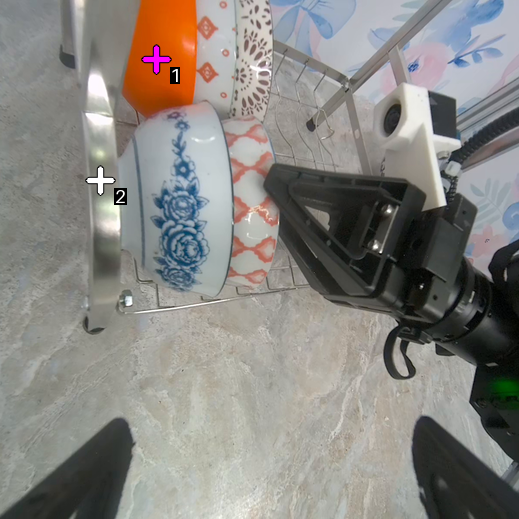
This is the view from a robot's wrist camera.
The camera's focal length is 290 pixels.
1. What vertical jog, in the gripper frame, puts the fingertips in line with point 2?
up: 64mm
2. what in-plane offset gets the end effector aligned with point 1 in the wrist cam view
left: 72mm and up: 115mm
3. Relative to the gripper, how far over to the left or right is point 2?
left: 69mm
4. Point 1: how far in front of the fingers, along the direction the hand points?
164mm
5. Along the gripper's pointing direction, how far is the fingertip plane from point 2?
60mm
